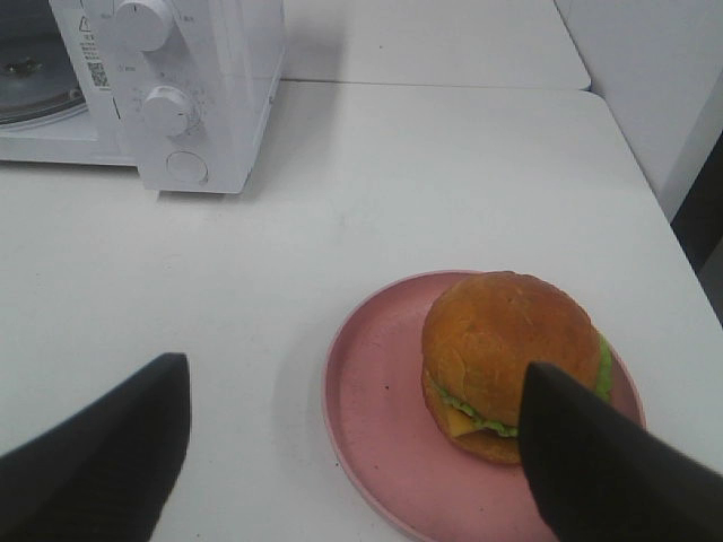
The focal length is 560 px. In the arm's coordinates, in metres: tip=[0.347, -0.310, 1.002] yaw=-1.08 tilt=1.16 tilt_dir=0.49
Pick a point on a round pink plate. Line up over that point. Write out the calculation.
Round pink plate: pixel (373, 419)
Where the gripper would land: below the picture
Gap right in the picture ≈ 0.016 m
Gap up in the picture ≈ 0.127 m
Picture right, in the arm's axes = (cos(yaw), sin(yaw)) = (cos(-1.08), sin(-1.08)) = (0.471, -0.882)
Picture up, in the arm's axes = (-sin(yaw), cos(yaw)) = (0.882, 0.471)
Move = gap right · picture right + gap up · picture up = 0.016 · (0.471, -0.882) + 0.127 · (0.882, 0.471) = (0.120, 0.046) m
Goal = tip + move = (0.347, -0.310) + (0.120, 0.046) = (0.467, -0.264) m
Length of the move = √(0.120² + 0.046²) = 0.129 m
Lined up already (within 0.02 m)? 0.129 ≥ 0.02, so no
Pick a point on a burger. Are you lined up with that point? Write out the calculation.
Burger: pixel (511, 353)
Where the gripper would land: below the picture
Gap right in the picture ≈ 0.086 m
Gap up in the picture ≈ 0.114 m
Picture right, in the arm's axes = (cos(yaw), sin(yaw)) = (cos(-1.08), sin(-1.08)) = (0.471, -0.882)
Picture up, in the arm's axes = (-sin(yaw), cos(yaw)) = (0.882, 0.471)
Move = gap right · picture right + gap up · picture up = 0.086 · (0.471, -0.882) + 0.114 · (0.882, 0.471) = (0.141, -0.022) m
Goal = tip + move = (0.347, -0.310) + (0.141, -0.022) = (0.488, -0.332) m
Length of the move = √(0.141² + (-0.022)²) = 0.143 m
Lined up (within 0.02 m)? 0.143 ≥ 0.02, so no
